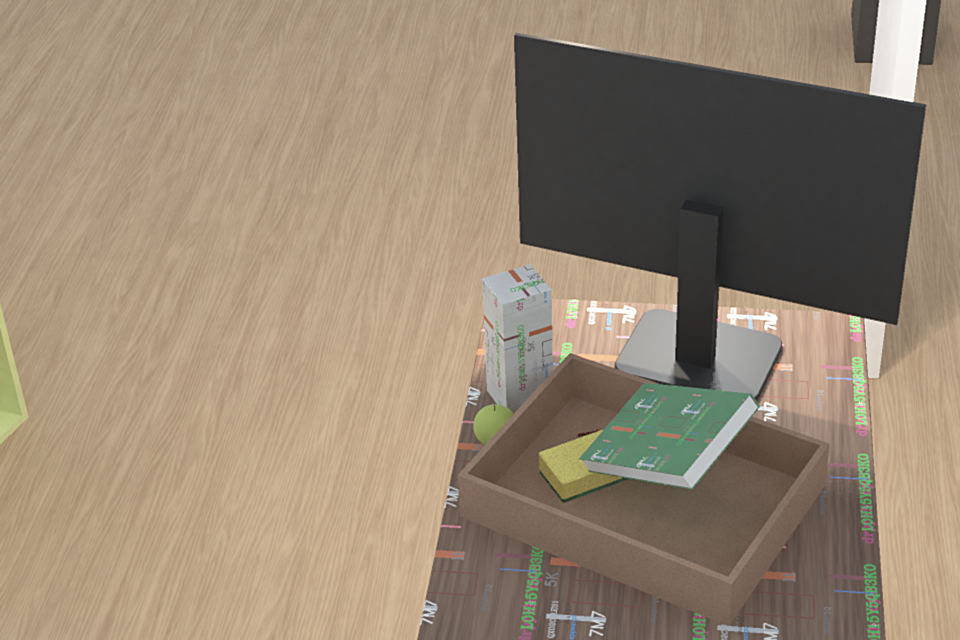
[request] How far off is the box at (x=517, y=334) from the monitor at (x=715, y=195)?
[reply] Straight line: 0.34 meters.
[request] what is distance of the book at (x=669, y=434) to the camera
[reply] 2.33 meters from the camera.
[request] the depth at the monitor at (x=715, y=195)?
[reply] 2.49 meters, roughly.
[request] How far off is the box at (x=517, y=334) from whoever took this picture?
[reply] Estimated at 2.51 meters.
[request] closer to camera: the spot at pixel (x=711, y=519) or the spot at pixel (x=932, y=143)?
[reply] Pretty sure it's the spot at pixel (x=711, y=519).
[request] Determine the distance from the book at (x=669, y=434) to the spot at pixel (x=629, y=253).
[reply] 0.37 meters
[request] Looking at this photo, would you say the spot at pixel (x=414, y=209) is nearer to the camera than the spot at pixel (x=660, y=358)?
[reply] no
